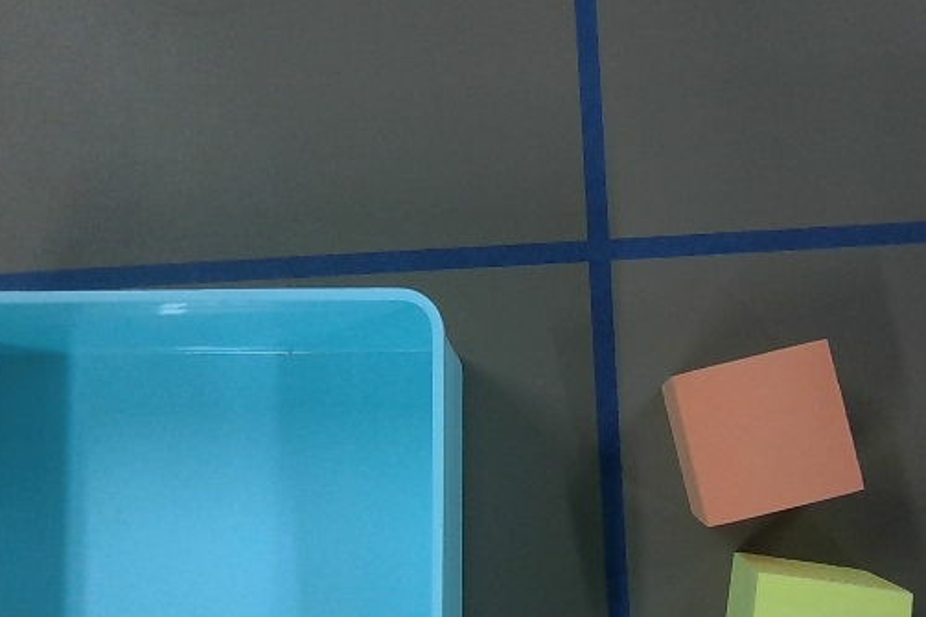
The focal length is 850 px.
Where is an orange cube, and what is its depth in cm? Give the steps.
Position in the image: (757, 422)
Opposite edges: (743, 360), (780, 508)
Size in pixels = sqrt((780 - 743)^2 + (508 - 360)^2) = 153 px
Actual size ≈ 5.9 cm
Distance = focal length * actual size / size in pixels = 850 * 5.9 / 153 = 32.8 cm
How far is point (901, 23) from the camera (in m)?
0.397
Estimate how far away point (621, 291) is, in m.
0.395
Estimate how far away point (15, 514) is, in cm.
39.4
